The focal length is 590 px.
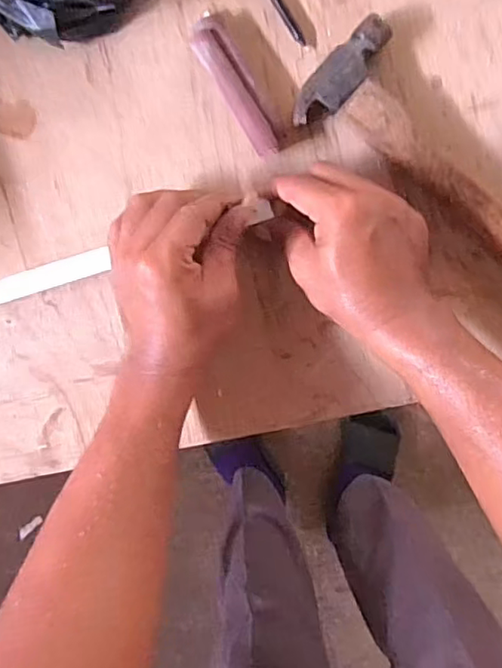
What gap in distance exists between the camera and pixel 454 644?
695 millimetres

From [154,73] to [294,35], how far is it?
0.357 feet

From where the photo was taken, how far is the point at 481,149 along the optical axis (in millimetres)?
420

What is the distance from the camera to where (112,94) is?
42.2cm

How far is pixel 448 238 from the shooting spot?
0.44m

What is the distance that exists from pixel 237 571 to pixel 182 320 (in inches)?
27.64

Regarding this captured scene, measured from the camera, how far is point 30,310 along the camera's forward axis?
0.45 m

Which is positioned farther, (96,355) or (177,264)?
(96,355)

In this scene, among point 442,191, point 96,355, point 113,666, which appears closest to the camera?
point 113,666

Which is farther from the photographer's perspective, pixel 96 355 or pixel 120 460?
pixel 96 355

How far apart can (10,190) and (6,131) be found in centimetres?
4.5

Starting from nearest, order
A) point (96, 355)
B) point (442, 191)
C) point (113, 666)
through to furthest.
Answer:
point (113, 666), point (442, 191), point (96, 355)

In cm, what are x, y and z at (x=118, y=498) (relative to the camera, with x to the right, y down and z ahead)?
(-7.9, 9.5, 36.4)

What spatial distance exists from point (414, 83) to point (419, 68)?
11mm

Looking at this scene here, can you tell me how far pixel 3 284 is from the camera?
1.447 feet

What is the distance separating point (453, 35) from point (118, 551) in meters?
0.41

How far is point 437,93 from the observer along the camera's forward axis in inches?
16.31

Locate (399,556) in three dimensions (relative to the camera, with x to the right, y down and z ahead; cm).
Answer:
(19.7, 29.0, 83.8)

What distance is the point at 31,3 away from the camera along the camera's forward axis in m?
0.38

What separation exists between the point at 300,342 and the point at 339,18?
0.24 m

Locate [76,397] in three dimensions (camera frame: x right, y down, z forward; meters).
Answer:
(-0.134, 0.047, 0.461)

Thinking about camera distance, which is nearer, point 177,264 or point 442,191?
point 177,264

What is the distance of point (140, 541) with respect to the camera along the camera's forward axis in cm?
36.9
